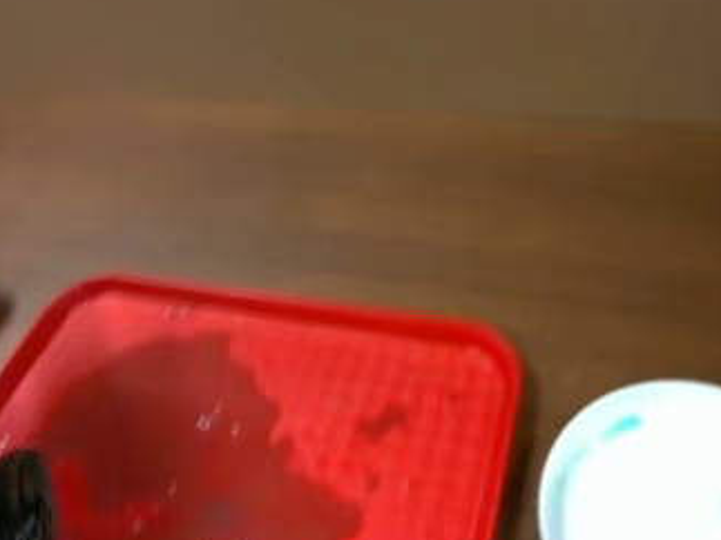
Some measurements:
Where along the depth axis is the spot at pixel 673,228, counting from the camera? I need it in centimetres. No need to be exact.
59 centimetres
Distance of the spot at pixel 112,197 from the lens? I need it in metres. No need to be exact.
0.75 metres
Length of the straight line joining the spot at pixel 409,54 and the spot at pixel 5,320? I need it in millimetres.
447 millimetres
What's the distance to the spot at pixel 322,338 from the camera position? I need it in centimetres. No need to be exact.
58 centimetres
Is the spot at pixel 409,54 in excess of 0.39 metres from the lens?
Yes
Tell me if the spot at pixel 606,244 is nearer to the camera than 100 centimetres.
Yes
